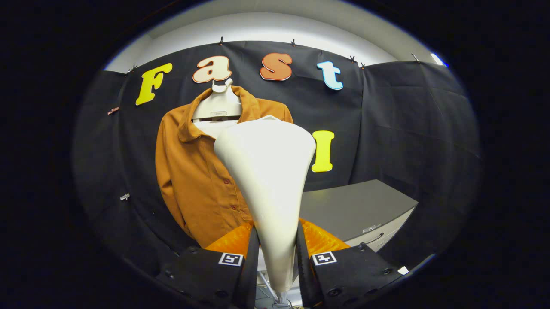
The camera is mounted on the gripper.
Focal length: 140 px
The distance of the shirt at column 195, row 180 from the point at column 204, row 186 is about 32 mm.
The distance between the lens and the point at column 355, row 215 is 399 mm.
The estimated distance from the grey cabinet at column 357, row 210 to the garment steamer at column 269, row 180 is 472 mm.
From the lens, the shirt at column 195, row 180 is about 325 mm away.
